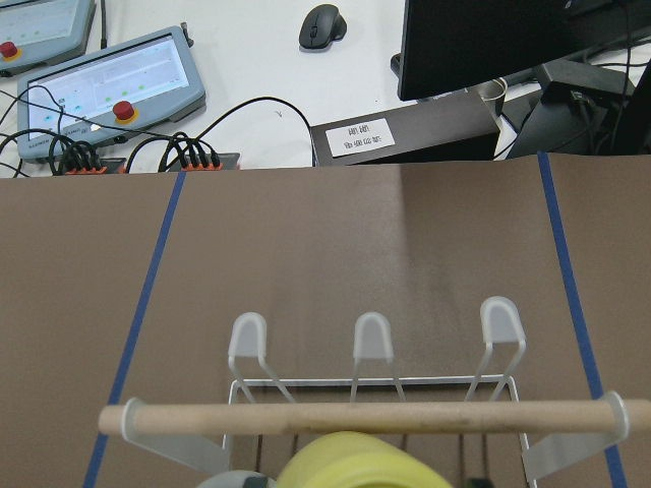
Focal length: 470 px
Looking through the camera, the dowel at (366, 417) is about 0.210 meters away.
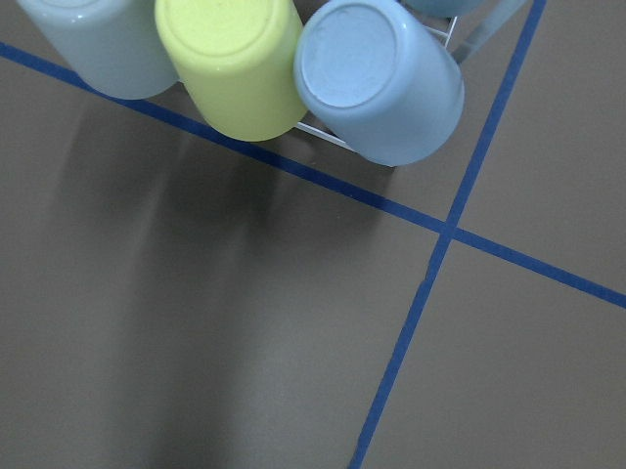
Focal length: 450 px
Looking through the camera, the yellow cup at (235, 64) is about 0.187 meters away.
